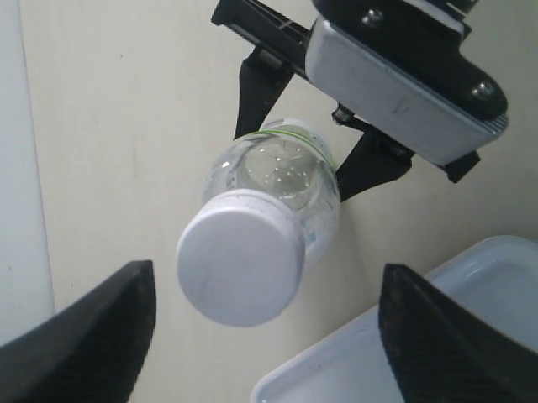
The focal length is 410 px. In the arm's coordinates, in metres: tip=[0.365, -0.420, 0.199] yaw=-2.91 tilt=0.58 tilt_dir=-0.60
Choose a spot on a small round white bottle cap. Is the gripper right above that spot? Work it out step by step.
Small round white bottle cap: at (241, 248)
Where the gripper would land: (272, 293)
Offset right in the picture ≈ -0.007 m
Offset up in the picture ≈ 0.013 m
Picture right, in the arm's axes = (cos(yaw), sin(yaw)) = (cos(-2.91), sin(-2.91)) = (-0.973, -0.230)
Picture up, in the arm's axes = (-sin(yaw), cos(yaw)) = (0.230, -0.973)
Move = offset right * picture right + offset up * picture up = -0.007 * (-0.973, -0.230) + 0.013 * (0.230, -0.973) = (0.010, -0.011) m
New position = tip + move = (0.365, -0.420) + (0.010, -0.011) = (0.375, -0.431) m
Distance to move = sqrt(0.010^2 + (-0.011)^2) = 0.015 m
Lined up (within 0.02 m)? 0.015 < 0.02, so yes
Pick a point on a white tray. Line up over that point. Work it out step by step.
White tray: at (492, 279)
Where the gripper would land: (272, 293)
Offset right in the picture ≈ 0.071 m
Offset up in the picture ≈ -0.024 m (as if seen from straight overhead; perspective puts the point's pixel above the landing spot)
Picture right, in the arm's axes = (cos(yaw), sin(yaw)) = (cos(-2.91), sin(-2.91)) = (-0.973, -0.230)
Picture up, in the arm's axes = (-sin(yaw), cos(yaw)) = (0.230, -0.973)
Move = offset right * picture right + offset up * picture up = 0.071 * (-0.973, -0.230) + (-0.024) * (0.230, -0.973) = (-0.075, 0.007) m
New position = tip + move = (0.365, -0.420) + (-0.075, 0.007) = (0.290, -0.413) m
Distance to move = sqrt((-0.075)^2 + 0.007^2) = 0.075 m
Already lined up (within 0.02 m)? 0.075 >= 0.02, so no
